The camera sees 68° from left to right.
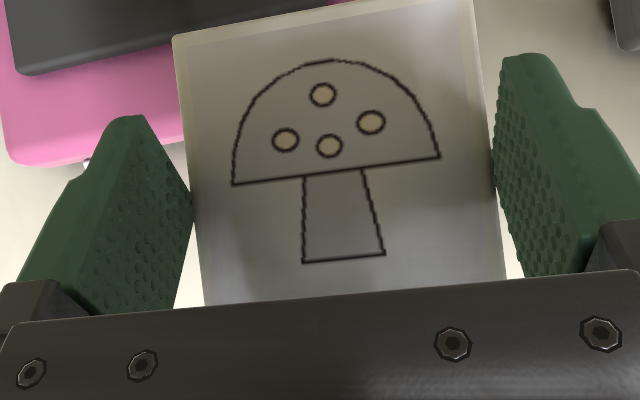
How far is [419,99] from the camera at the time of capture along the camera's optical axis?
5.25 inches

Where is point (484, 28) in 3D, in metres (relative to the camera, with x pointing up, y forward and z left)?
(0.085, 0.236, -0.082)

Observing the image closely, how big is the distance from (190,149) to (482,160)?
0.086 m

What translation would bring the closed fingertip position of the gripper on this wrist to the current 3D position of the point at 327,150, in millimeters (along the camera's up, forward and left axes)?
(-2, 7, -1)

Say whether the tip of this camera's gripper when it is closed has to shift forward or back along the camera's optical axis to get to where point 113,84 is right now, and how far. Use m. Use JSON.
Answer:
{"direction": "forward", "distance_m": 0.093}

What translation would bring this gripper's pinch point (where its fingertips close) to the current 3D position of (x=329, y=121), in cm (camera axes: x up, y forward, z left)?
(0.7, 0.7, -0.1)

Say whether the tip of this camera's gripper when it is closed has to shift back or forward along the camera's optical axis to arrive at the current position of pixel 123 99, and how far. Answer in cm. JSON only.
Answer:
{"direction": "forward", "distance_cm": 9.3}

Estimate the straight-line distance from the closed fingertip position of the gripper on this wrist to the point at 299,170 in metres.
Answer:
0.014

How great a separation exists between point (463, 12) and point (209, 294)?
11.0 cm

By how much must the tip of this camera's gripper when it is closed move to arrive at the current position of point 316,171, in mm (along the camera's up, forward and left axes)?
(-8, 8, 3)

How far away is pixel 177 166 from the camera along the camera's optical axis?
0.262 metres

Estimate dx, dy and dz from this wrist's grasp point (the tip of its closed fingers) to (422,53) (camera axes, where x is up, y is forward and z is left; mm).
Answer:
(25, 3, -27)

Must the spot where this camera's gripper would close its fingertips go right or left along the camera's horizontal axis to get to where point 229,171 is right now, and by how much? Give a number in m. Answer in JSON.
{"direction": "left", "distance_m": 0.029}

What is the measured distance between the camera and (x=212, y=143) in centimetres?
14.3

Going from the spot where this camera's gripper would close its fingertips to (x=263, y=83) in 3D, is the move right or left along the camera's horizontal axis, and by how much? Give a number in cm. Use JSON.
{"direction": "left", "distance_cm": 1.8}

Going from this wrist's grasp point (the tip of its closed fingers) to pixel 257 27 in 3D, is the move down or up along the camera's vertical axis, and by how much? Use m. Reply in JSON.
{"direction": "up", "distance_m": 0.035}

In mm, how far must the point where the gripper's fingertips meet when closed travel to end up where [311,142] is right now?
9

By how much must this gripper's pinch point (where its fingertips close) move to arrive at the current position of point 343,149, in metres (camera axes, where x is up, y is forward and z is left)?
(-0.001, 0.007, -0.005)

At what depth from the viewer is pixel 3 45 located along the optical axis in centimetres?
23.2

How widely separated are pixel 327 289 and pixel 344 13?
0.080m
